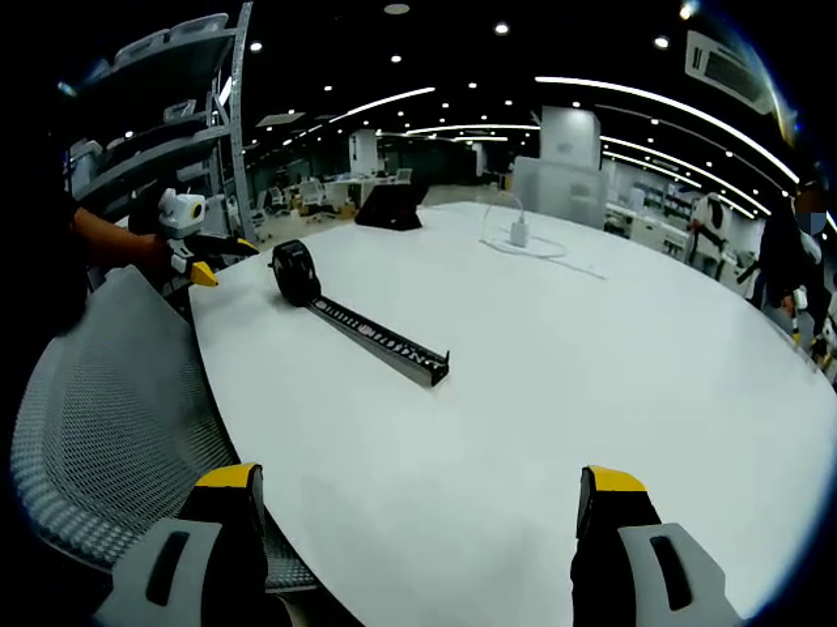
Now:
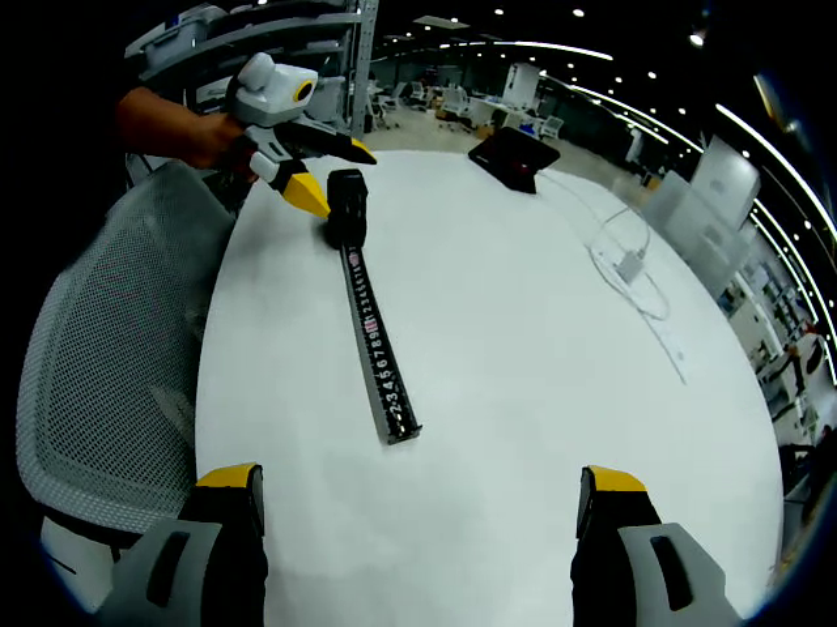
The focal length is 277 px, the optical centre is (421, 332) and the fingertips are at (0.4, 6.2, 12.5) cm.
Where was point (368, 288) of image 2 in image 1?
[347, 312]
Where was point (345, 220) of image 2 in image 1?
[301, 278]
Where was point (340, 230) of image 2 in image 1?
[298, 292]
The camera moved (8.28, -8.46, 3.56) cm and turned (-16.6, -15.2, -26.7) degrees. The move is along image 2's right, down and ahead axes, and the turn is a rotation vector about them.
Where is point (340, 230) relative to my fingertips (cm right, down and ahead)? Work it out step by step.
In image 1: (298, 292)
Lens distortion: small
Corrected for the turn = (298, 292) rotated by (16.6, 15.2, 26.7) degrees = (418, 174)
Shift in x = 418 - 340 = 78 px
Pixels from centre = 418 - 421 = -3 px
Depth = (focal length × move right - pixels from centre × move ahead) / shift = (277 × 8.28 - (-3) × 3.56) / 78 = (2293.56 - (-10.68)) / 78 = 2304.24 / 78 = 29.5 cm
Right of the camera ≈ -9.3 cm
Down from the camera ≈ -11.7 cm
From the fingertips = (right, down, depth) - fingertips = (-9.3, -11.7, 29.5) - (0.4, 6.2, 12.5) = (-9.7, -17.9, 17.0) cm
If I closed now, would that point be between the fingertips? no
